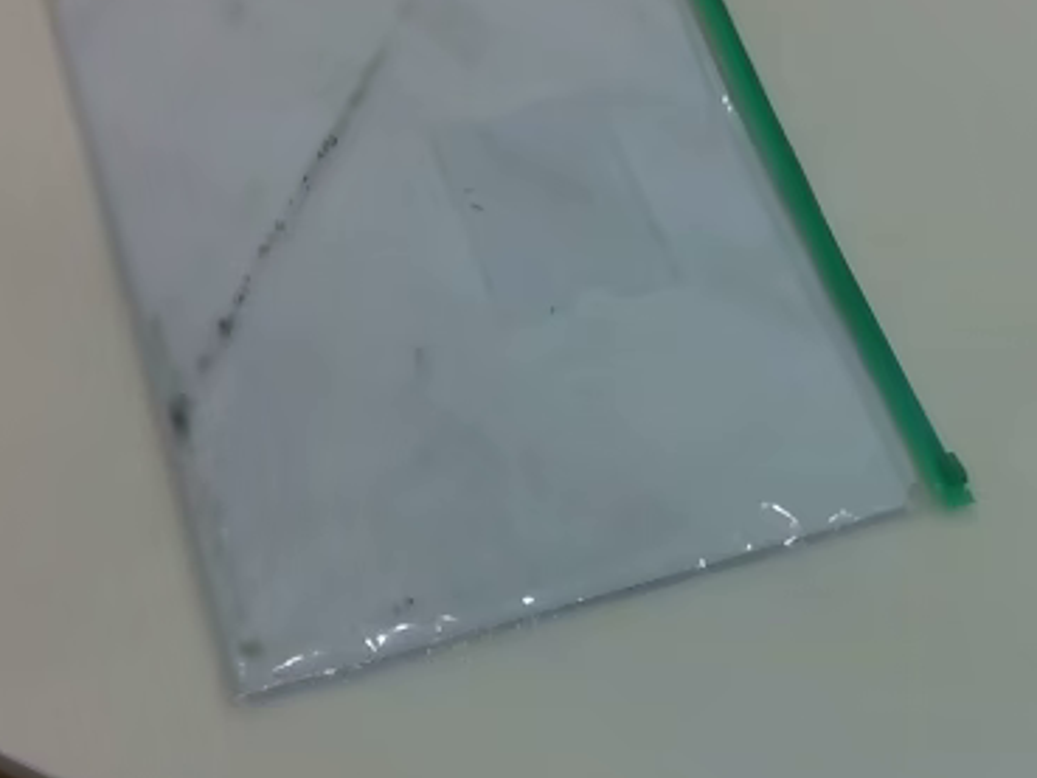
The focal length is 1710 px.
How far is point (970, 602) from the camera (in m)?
0.536
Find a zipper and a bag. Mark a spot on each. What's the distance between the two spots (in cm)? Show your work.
Zipper: pixel (796, 220), depth ≈ 60.9 cm
Bag: pixel (487, 276), depth ≈ 58.4 cm
Difference in the image plane ≈ 10.9 cm
Depth difference = 60.9 − 58.4 = 2.5 cm
Distance = √(difference in the image plane² + depth difference²) = √(10.9² + 2.5²) = 11.2 cm
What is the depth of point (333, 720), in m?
0.497
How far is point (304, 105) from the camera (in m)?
0.616
